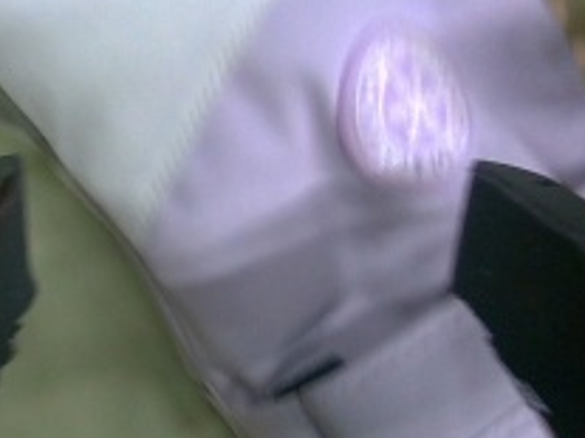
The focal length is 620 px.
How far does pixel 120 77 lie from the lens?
8.9cm

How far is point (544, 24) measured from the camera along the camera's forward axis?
0.396 ft

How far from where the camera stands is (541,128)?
12.1 cm

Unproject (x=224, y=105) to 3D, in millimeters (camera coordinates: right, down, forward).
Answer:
(-10, -17, 90)

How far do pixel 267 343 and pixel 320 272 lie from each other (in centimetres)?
1.4

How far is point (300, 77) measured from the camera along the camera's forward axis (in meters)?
0.09

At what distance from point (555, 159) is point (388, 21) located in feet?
0.14

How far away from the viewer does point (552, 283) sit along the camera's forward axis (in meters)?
0.08

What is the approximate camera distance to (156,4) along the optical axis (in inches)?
3.48

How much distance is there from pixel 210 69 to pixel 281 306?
0.04 m

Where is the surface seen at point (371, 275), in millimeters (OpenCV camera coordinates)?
(12, 9, 100)

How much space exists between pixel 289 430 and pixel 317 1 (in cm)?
6.7

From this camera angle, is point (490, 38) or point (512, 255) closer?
point (512, 255)

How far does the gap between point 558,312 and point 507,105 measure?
0.05 metres

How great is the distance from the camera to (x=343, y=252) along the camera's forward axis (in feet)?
0.32

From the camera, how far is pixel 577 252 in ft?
0.25

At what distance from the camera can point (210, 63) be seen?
0.09 m

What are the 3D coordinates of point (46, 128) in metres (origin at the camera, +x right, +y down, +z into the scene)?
(-0.040, -0.015, 0.094)

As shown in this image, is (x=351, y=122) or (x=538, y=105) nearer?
(x=351, y=122)
